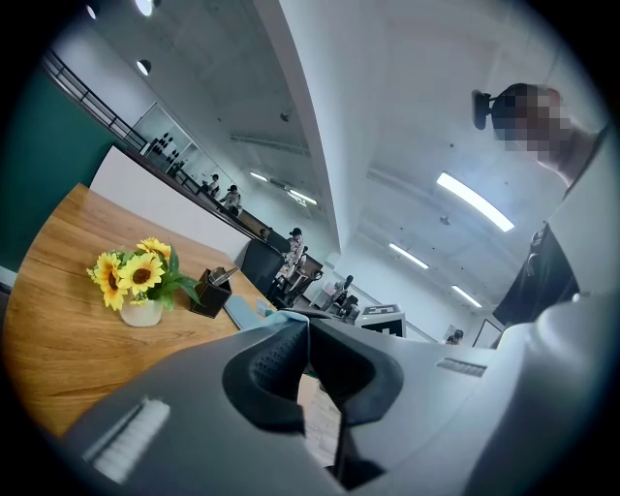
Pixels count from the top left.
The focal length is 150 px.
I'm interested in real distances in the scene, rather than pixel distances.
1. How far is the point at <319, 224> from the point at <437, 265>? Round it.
~14 ft
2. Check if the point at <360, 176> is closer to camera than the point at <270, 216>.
Yes
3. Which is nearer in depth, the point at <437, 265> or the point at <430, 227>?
It looks like the point at <430, 227> is nearer.
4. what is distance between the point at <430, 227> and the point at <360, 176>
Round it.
My estimate is 7 ft.
